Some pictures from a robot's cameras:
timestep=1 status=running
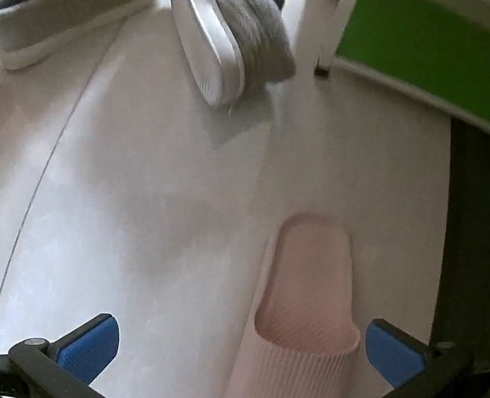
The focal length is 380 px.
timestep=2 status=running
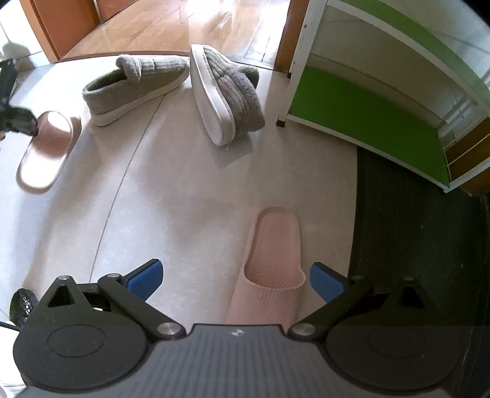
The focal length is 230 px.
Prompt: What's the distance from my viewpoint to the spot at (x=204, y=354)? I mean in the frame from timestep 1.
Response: 32.0cm

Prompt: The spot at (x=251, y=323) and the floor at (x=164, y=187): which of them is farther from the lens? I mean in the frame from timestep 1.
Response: the floor at (x=164, y=187)

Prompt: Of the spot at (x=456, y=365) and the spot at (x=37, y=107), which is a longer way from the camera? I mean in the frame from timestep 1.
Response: the spot at (x=37, y=107)

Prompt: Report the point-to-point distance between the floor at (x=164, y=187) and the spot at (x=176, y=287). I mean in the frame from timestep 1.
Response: 9.7cm

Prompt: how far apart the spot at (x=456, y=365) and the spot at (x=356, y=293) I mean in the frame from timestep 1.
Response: 28.5cm

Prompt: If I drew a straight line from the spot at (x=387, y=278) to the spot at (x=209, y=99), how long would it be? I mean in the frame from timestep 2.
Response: 45.4cm

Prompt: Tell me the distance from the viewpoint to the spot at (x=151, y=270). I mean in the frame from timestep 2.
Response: 11.3cm

